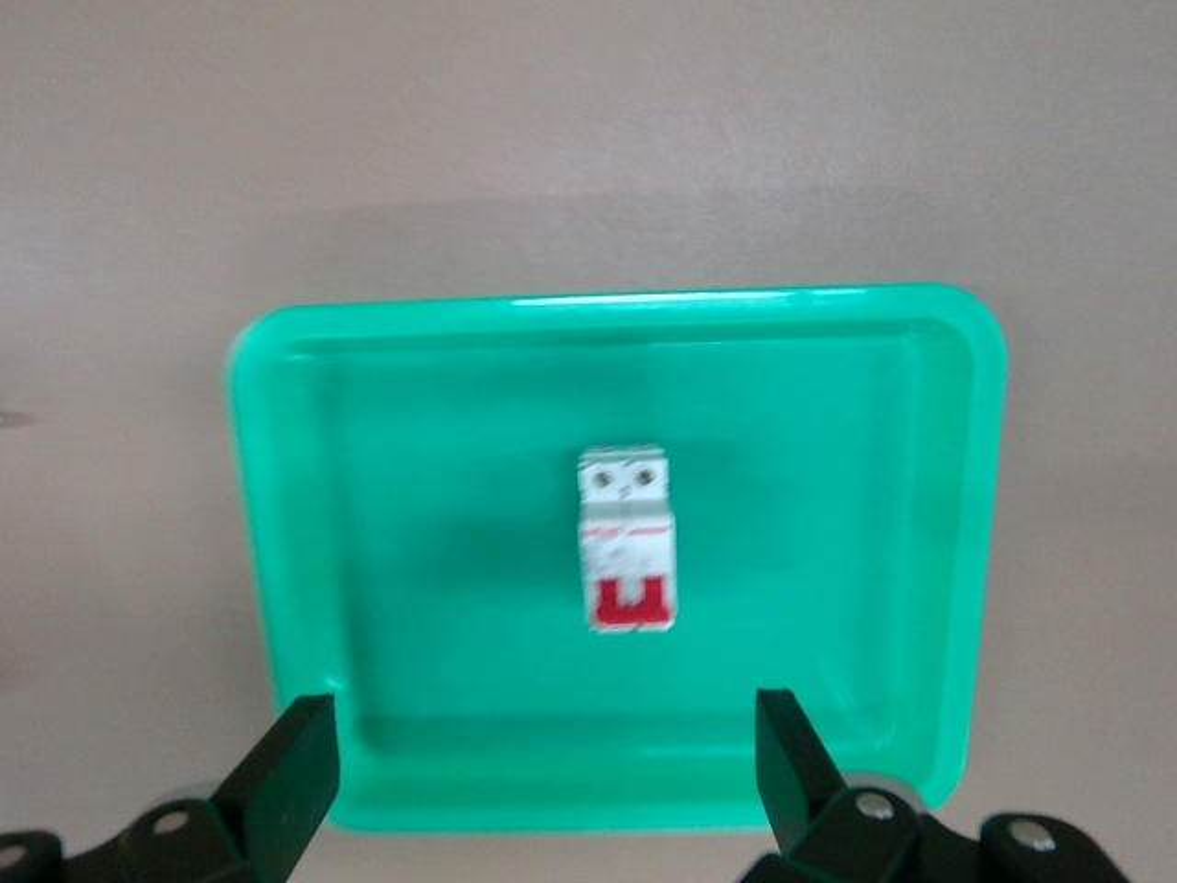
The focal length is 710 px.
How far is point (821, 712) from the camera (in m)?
0.368
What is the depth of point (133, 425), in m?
0.340
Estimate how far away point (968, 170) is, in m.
0.303
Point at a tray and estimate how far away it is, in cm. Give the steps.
Position in the image: (405, 479)
Edge pixels: (253, 577), (989, 551)
Size in pixels = √((989 − 253)² + (577 − 551)²) = 736 px
Actual size ≈ 33.2 cm
Depth = focal length × actual size / size in pixels = 710 × 33.2 / 736 = 32.0 cm
